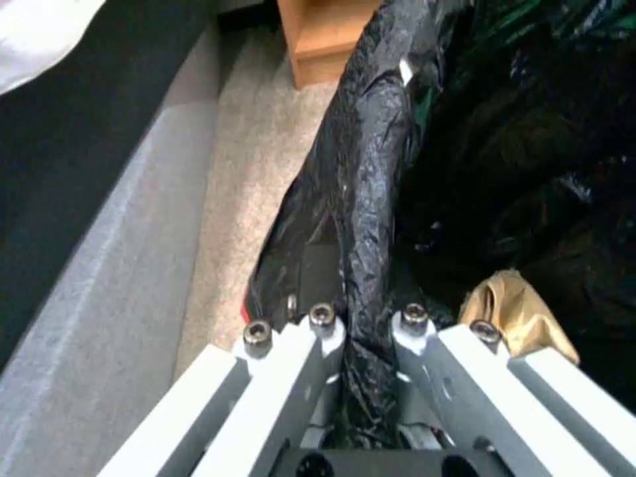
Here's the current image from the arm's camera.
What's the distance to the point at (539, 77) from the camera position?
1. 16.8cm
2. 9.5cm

1

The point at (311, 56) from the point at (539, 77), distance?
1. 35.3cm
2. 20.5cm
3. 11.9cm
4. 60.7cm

4

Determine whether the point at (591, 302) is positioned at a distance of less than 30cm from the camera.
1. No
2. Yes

2

